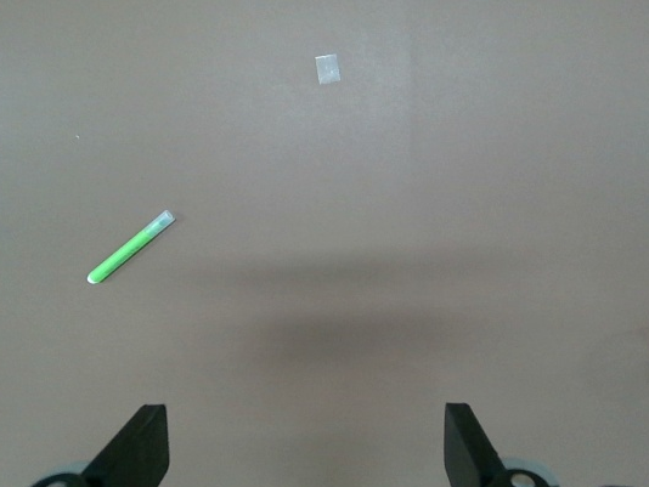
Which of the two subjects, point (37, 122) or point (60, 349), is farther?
point (60, 349)

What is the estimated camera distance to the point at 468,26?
50.4 cm

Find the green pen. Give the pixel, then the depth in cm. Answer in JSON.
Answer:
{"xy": [129, 249], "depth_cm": 56.9}

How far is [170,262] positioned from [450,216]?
33.8cm

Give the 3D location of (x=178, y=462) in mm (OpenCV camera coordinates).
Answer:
(-192, 287, 624)

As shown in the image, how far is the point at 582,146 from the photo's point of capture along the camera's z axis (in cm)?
51.7

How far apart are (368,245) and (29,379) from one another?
1.548ft

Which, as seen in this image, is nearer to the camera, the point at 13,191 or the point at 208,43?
the point at 208,43

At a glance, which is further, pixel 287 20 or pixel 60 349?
pixel 60 349

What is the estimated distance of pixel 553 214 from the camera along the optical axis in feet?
1.75

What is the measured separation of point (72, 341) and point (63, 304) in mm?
50

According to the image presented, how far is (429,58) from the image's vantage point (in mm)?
513

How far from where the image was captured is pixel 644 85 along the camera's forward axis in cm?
50.1

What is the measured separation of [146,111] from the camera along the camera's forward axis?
0.55m

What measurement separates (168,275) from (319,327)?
194 millimetres

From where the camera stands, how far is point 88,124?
55.3cm

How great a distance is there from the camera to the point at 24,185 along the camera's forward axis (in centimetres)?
57.2

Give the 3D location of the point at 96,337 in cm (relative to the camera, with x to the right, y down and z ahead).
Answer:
(-28.7, 11.8, 60.1)
